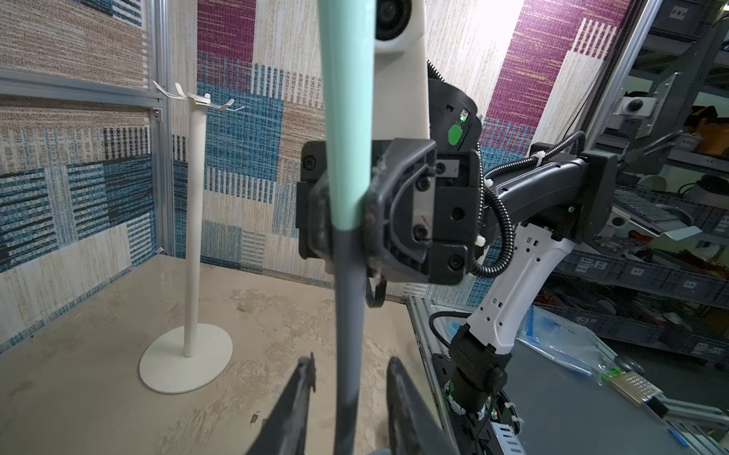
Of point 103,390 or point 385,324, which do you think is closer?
point 103,390

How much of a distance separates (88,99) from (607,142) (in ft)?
3.484

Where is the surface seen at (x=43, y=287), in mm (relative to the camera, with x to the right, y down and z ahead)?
(-583, 103, 441)

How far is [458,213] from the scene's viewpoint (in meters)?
0.143

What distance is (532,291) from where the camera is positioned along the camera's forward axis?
40.4 centimetres

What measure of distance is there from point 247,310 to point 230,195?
29.7 cm

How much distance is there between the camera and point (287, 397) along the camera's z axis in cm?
7.3

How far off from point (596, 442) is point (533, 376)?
126 mm

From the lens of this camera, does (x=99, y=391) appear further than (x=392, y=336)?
No

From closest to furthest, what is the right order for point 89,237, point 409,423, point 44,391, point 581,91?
point 409,423, point 44,391, point 89,237, point 581,91

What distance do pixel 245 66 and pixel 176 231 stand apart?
0.478 meters

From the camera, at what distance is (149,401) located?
373mm

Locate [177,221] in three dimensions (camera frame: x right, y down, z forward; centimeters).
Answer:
(-54.1, -1.6, 72.1)

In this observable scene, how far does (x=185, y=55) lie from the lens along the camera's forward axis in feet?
1.889

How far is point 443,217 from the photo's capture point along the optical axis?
14.0 cm

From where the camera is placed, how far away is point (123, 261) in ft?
1.977

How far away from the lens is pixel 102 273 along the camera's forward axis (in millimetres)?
552

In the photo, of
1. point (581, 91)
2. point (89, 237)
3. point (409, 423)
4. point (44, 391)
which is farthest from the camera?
point (581, 91)

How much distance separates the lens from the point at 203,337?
1.598 feet

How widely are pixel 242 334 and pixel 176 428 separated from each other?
0.590ft

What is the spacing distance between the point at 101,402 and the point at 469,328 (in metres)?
0.569

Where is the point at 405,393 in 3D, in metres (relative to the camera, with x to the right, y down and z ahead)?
(0.012, 0.048, 0.081)
